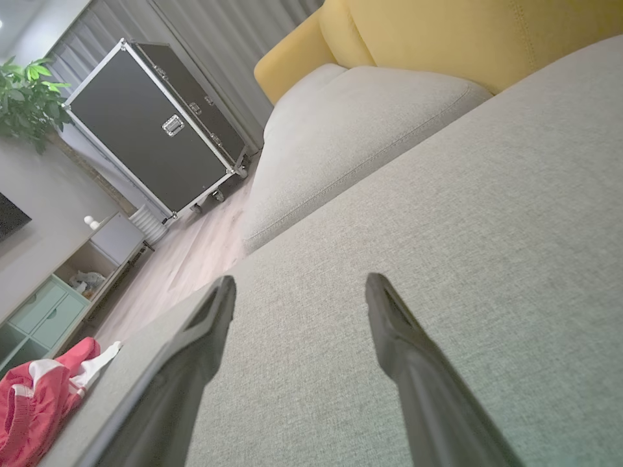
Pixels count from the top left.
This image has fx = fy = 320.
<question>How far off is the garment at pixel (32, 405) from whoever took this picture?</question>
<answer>38 cm.</answer>
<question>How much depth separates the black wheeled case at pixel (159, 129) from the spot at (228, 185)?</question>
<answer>56 cm.</answer>
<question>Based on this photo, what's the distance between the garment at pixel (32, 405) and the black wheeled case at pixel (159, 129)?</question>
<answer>249 cm.</answer>
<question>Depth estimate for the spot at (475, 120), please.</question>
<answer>38 cm.</answer>
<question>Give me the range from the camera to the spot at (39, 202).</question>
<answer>262 cm.</answer>
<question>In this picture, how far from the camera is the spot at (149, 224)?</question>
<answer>324 cm.</answer>
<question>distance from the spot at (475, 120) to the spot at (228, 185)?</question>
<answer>287 cm.</answer>
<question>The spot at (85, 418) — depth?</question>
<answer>37 cm.</answer>
